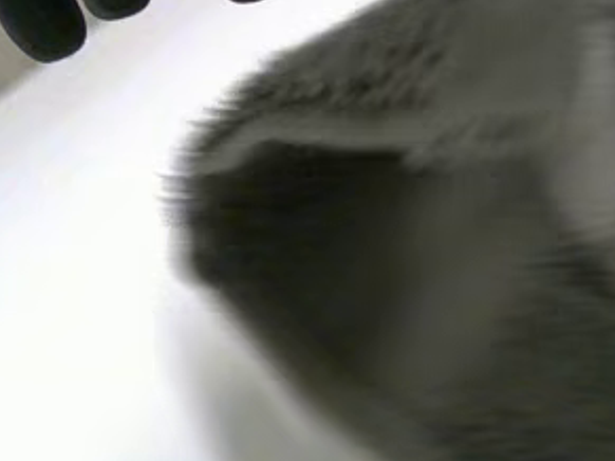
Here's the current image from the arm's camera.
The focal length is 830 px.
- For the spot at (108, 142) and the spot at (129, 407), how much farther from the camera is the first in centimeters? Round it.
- 18 cm
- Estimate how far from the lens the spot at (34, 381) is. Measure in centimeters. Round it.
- 34 cm
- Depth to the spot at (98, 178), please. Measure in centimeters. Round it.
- 45 cm
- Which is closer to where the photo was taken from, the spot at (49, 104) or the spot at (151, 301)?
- the spot at (151, 301)
